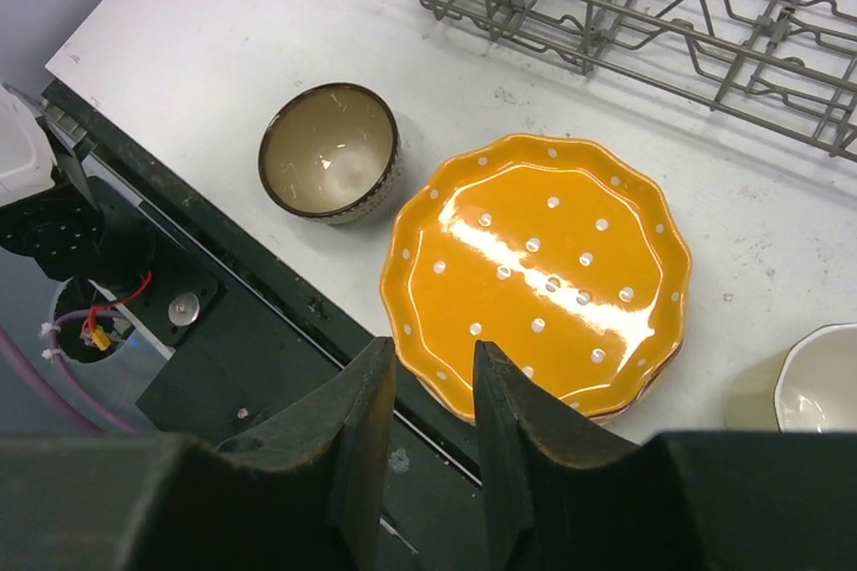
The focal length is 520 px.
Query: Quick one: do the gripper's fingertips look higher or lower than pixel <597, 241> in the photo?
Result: In the photo, the gripper's fingertips appear lower than pixel <597, 241>.
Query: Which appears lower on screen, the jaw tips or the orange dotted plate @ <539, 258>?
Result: The jaw tips are lower in the image.
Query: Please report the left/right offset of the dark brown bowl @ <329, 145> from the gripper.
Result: With respect to the gripper tips, the lateral displacement of the dark brown bowl @ <329, 145> is 92 millimetres to the left.
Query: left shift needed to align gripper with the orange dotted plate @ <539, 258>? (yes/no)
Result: No.
